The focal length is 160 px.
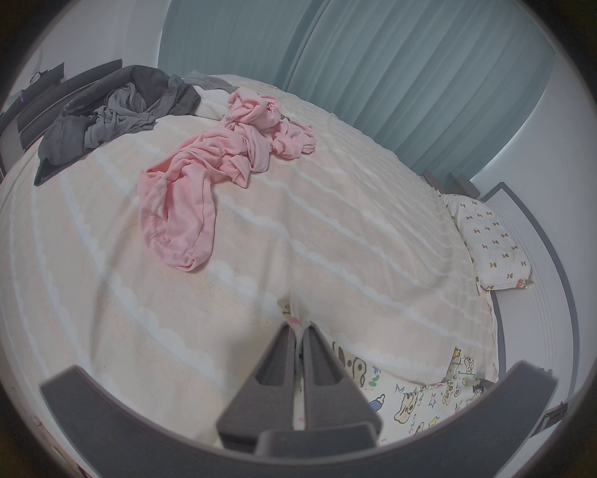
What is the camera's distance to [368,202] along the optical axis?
12.37 inches

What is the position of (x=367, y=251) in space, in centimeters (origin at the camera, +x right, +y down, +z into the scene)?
(10.7, 1.9, 23.6)

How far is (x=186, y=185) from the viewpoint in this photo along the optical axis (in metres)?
0.159

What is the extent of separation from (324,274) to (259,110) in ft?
0.841

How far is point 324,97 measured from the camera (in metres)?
0.921

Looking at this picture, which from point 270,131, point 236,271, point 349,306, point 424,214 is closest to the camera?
point 236,271

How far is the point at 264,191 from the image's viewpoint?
22.5cm

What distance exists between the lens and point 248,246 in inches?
6.62

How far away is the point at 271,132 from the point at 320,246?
24.1 cm

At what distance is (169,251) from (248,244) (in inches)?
3.20

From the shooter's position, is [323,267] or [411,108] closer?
[323,267]

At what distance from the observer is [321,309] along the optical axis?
0.518 feet

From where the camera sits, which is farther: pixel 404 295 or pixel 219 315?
pixel 404 295

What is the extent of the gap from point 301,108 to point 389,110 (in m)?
0.735

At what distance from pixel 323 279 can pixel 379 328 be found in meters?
0.098

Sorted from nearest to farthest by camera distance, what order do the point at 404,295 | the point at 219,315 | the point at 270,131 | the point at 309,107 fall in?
the point at 219,315 → the point at 404,295 → the point at 270,131 → the point at 309,107

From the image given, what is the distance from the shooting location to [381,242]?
0.859 ft

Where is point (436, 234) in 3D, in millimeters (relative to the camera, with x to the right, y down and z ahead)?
(454, -15, 426)

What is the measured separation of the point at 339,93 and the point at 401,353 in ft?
4.527

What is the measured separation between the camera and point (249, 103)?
196 mm

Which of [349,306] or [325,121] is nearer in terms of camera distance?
[349,306]

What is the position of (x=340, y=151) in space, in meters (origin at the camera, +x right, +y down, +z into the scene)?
(0.129, -0.259, 0.433)

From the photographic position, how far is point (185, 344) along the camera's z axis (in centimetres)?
10.0
